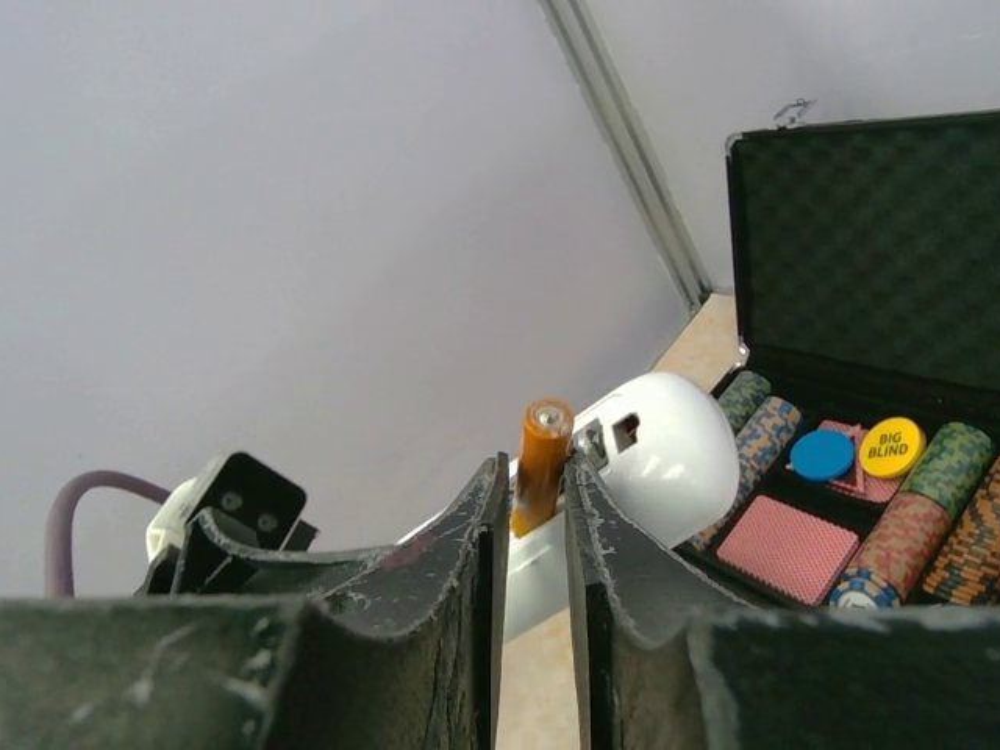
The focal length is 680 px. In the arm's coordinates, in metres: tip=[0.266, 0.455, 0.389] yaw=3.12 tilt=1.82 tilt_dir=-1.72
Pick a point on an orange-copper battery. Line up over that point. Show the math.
Orange-copper battery: pixel (549, 417)
Where the gripper would land: (546, 484)
Error right in the picture ≈ 0.010 m
Error up in the picture ≈ -0.005 m, ignoring height (the point only appears above the landing spot because of the viewpoint)
Picture right, in the arm's axes = (cos(yaw), sin(yaw)) = (cos(3.12), sin(3.12)) = (-1.000, 0.022)
Picture up, in the arm's axes = (-sin(yaw), cos(yaw)) = (-0.022, -1.000)
Move = error right · picture right + error up · picture up = 0.010 · (-1.000, 0.022) + (-0.005) · (-0.022, -1.000) = (-0.010, 0.005) m
Goal = tip + move = (0.266, 0.455) + (-0.010, 0.005) = (0.256, 0.460) m
Distance to move = √((-0.010)² + 0.005²) = 0.011 m
Lined up to begin with (within 0.02 m)? 0.011 < 0.02, so yes
